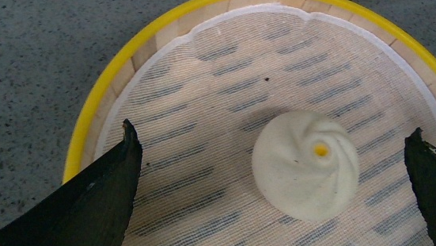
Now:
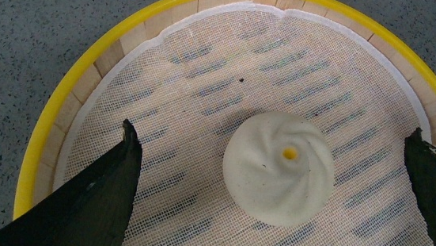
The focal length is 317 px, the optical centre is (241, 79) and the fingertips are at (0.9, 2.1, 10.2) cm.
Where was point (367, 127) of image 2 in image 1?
[387, 129]
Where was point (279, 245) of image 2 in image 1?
[304, 239]
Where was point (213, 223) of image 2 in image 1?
[241, 216]
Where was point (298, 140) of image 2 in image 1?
[328, 138]
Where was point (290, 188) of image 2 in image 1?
[320, 184]
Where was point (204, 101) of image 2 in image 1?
[231, 99]
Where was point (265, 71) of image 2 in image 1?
[289, 72]
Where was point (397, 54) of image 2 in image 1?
[418, 59]
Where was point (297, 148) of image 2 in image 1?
[328, 146]
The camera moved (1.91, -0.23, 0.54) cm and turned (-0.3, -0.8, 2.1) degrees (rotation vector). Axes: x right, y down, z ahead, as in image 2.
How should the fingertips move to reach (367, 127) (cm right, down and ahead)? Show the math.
Same point in image 1: (387, 129)
Lens distortion: small
Without the rotation = (387, 129) rotated by (0.3, 0.8, -2.1) degrees = (394, 122)
Shift in x = 394 - 367 = 27 px
Pixels from centre = 394 - 241 = 153 px
Depth = (focal length × move right - pixels from centre × move ahead) / shift = (317 × 1.91 - 153 × 0.54) / 27 = (605.47 - 82.62) / 27 = 522.85 / 27 = 19.4 cm
Right of the camera = (x - centre x) × depth / focal length = (367 - 241) × 19.4 / 317 = 7.7 cm
Down from the camera = (y - centre y) × depth / focal length = (127 - 79) × 19.4 / 317 = 2.9 cm
Offset = (right, down, depth) - fingertips = (7.7, 2.9, 19.4) - (0.9, 2.1, 10.2) = (6.8, 0.8, 9.2) cm
Would closing now pinch that exact spot? no
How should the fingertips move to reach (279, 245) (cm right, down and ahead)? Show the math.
Same point in image 1: (304, 239)
Lens distortion: small
Without the rotation = (304, 239) rotated by (0.3, 0.8, -2.1) degrees = (314, 235)
Shift in x = 314 - 279 = 35 px
Pixels from centre = 314 - 241 = 73 px
Depth = (focal length × move right - pixels from centre × move ahead) / shift = (317 × 1.91 - 73 × 0.54) / 35 = (605.47 - 39.42) / 35 = 566.05 / 35 = 16.2 cm
Right of the camera = (x - centre x) × depth / focal length = (279 - 241) × 16.2 / 317 = 1.9 cm
Down from the camera = (y - centre y) × depth / focal length = (245 - 79) × 16.2 / 317 = 8.5 cm
Offset = (right, down, depth) - fingertips = (1.9, 8.5, 16.2) - (0.9, 2.1, 10.2) = (1.0, 6.4, 6.0) cm
Would closing now pinch that exact spot? no
